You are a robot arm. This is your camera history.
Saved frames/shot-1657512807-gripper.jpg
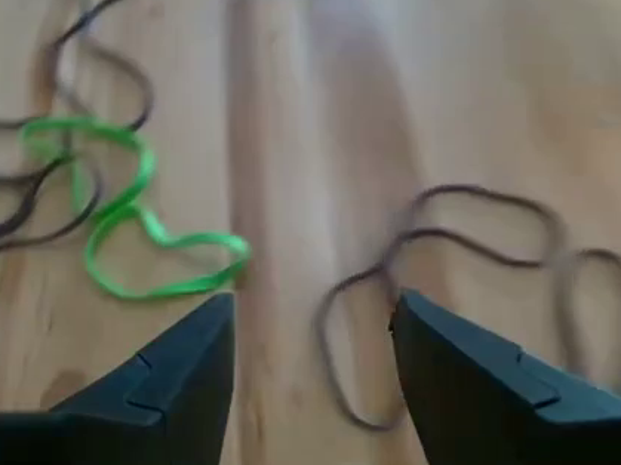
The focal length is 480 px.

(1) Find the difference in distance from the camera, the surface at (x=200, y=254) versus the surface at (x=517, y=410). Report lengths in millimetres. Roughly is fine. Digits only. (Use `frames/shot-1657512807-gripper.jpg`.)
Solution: 135
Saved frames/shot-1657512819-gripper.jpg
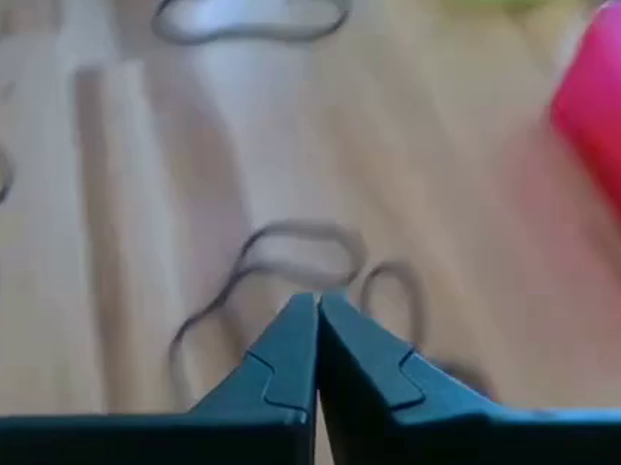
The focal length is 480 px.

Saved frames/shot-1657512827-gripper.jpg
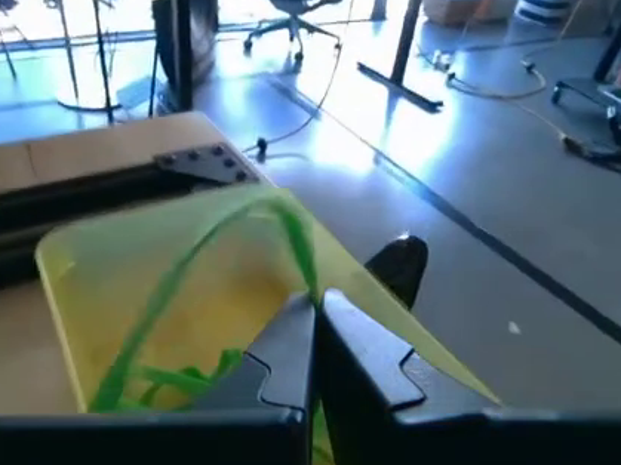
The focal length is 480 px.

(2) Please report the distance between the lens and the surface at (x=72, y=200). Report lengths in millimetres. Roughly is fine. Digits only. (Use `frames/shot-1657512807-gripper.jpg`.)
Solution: 207
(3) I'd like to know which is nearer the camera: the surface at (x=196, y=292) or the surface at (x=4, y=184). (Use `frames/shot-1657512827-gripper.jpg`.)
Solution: surface at (x=196, y=292)
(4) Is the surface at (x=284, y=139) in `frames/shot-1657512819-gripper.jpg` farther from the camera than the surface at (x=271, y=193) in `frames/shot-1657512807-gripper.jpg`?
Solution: Yes.
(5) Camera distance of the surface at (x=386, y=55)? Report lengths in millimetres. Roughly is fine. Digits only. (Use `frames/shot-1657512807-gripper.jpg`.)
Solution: 250
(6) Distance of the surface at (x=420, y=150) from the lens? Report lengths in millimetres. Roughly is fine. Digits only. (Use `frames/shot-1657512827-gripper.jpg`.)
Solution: 2381
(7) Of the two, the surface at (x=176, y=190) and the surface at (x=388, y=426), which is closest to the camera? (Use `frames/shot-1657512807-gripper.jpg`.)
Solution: surface at (x=388, y=426)
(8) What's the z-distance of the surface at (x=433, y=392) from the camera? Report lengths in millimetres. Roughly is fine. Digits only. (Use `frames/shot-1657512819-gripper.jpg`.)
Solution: 64
